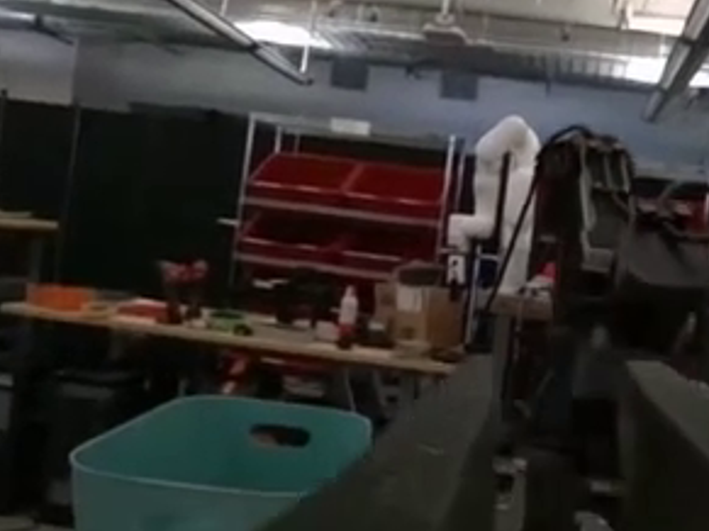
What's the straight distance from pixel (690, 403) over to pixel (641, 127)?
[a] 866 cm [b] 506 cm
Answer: b
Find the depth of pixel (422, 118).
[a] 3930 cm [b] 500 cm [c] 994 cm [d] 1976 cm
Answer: b
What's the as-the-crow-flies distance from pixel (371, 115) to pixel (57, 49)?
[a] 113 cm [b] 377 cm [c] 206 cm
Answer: c
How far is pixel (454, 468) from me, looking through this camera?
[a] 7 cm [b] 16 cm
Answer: a
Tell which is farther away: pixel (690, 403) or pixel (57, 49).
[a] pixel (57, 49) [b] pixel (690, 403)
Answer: a
